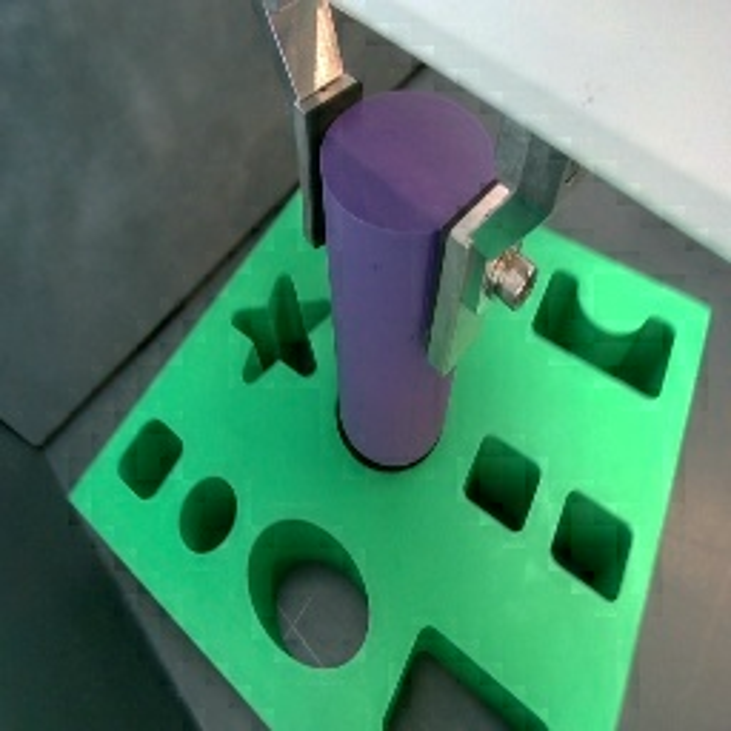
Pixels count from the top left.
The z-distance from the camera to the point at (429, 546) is 7 inches.
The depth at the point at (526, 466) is 8 inches.
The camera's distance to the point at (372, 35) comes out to 15 inches.
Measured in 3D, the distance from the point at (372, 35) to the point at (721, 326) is 12 inches.
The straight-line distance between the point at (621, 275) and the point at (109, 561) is 12 inches.
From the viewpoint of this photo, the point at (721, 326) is 11 inches away.
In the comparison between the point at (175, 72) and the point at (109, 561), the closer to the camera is the point at (109, 561).
